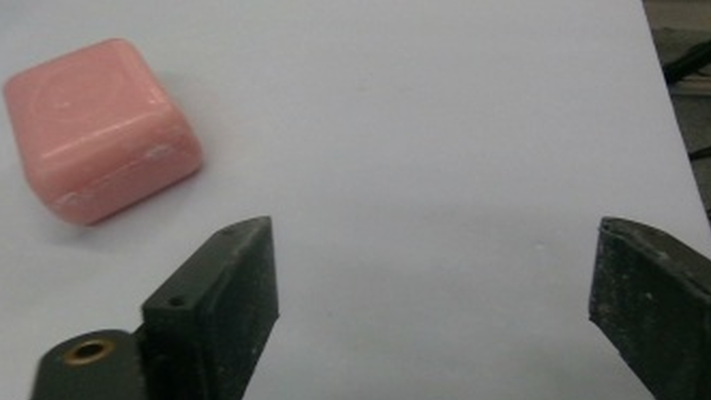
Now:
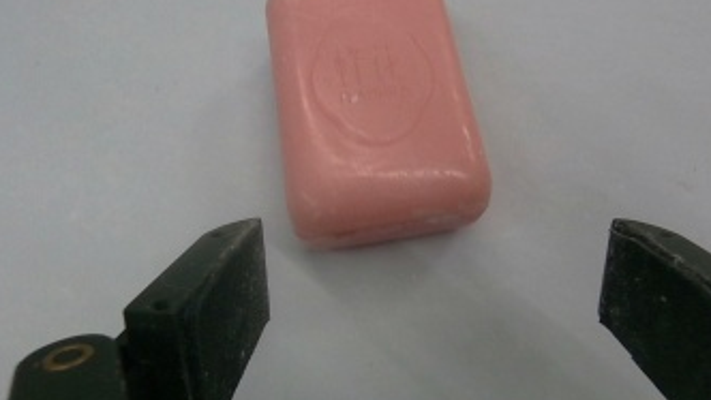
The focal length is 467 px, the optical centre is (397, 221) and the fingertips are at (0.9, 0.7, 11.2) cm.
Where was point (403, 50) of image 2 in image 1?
[103, 73]
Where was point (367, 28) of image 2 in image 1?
[76, 73]
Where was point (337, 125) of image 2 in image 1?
[57, 123]
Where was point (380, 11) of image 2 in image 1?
[85, 63]
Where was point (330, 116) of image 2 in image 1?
[52, 121]
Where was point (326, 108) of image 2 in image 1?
[48, 118]
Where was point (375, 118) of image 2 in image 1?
[84, 109]
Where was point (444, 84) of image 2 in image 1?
[134, 76]
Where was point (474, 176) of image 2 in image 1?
[163, 110]
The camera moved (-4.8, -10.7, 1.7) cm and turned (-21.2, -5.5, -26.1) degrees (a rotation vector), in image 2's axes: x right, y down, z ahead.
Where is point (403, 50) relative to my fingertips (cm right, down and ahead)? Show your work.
In image 1: (103, 73)
Lens distortion: small
With the camera's turn undone = (103, 73) rotated by (21.2, 5.5, 26.1) degrees = (248, -277)
Parallax in y = -277 - 50 = -327 px
Pixels from centre = -277 - 221 = -498 px
Depth = (focal length * move down - pixels from centre * move ahead) / parallax = (467 * (-10.7) - (-498) * 1.7) / (-327) = (-4996.9 - (-846.6)) / (-327) = -4150.3 / (-327) = 12.7 cm
Right of the camera = (x - centre x) * depth / focal length = (403 - 397) * 12.7 / 467 = 0.2 cm
Down from the camera = (y - centre y) * depth / focal length = (50 - 221) * 12.7 / 467 = -4.7 cm
From the fingertips = (right, down, depth) - fingertips = (0.2, -4.7, 12.7) - (0.9, 0.7, 11.2) = (-0.7, -5.4, 1.5) cm
Between the fingers? no
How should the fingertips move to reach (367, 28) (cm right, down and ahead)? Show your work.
In image 1: (76, 73)
Lens distortion: small
With the camera's turn undone = (76, 73) rotated by (21.2, 5.5, 26.1) degrees = (219, -292)
Parallax in y = -292 - 28 = -320 px
Pixels from centre = -292 - 221 = -513 px
Depth = (focal length * move down - pixels from centre * move ahead) / parallax = (467 * (-10.7) - (-513) * 1.7) / (-320) = (-4996.9 - (-872.1)) / (-320) = -4124.8 / (-320) = 12.9 cm
Right of the camera = (x - centre x) * depth / focal length = (367 - 397) * 12.9 / 467 = -0.8 cm
Down from the camera = (y - centre y) * depth / focal length = (28 - 221) * 12.9 / 467 = -5.3 cm
From the fingertips = (right, down, depth) - fingertips = (-0.8, -5.3, 12.9) - (0.9, 0.7, 11.2) = (-1.7, -6.0, 1.7) cm
Between the fingers? no
